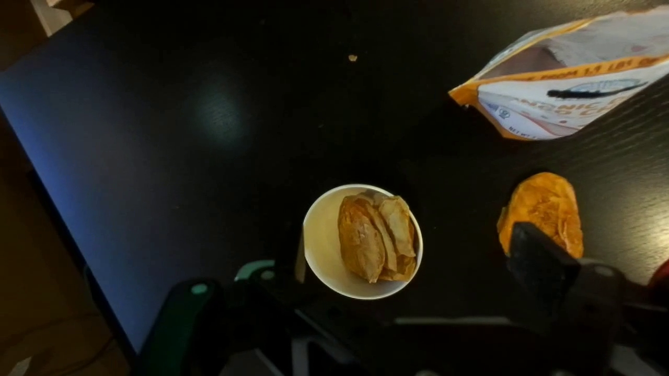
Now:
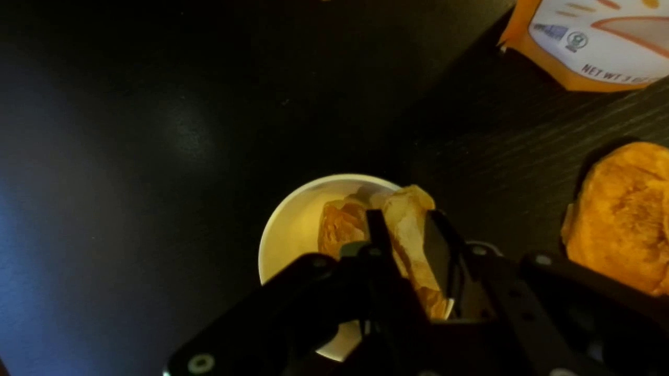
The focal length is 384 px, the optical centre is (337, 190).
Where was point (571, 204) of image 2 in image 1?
[503, 208]
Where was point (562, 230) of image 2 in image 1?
[497, 224]
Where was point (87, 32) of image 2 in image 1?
[183, 62]
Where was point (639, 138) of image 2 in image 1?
[548, 169]
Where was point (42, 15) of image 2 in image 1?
[150, 46]
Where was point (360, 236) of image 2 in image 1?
[366, 220]
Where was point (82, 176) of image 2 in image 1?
[170, 161]
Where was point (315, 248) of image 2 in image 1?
[336, 225]
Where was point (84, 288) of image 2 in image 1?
[164, 240]
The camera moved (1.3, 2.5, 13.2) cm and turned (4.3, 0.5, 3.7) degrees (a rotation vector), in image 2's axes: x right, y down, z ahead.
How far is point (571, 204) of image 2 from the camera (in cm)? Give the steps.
Match in image 1: (503, 208)
Lens distortion: small
Without the rotation = (503, 208) rotated by (-4.3, -0.5, -3.7) degrees = (502, 226)
Disparity in x = 502 - 571 = -69 px
Pixels from centre = 502 - 337 = 165 px
Depth = (focal length · move right - pixels from centre · move ahead) / disparity = (384 · 1.3 - 165 · 13.2) / (-69) = (499.2 - 2178) / (-69) = -1678.8 / (-69) = 24.3 cm
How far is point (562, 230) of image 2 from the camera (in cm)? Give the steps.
Match in image 1: (497, 224)
Lens distortion: small
Without the rotation = (497, 224) rotated by (-4.3, -0.5, -3.7) degrees = (497, 243)
Disparity in x = 497 - 562 = -65 px
Pixels from centre = 497 - 337 = 160 px
Depth = (focal length · move right - pixels from centre · move ahead) / disparity = (384 · 1.3 - 160 · 13.2) / (-65) = (499.2 - 2112) / (-65) = -1612.8 / (-65) = 24.8 cm
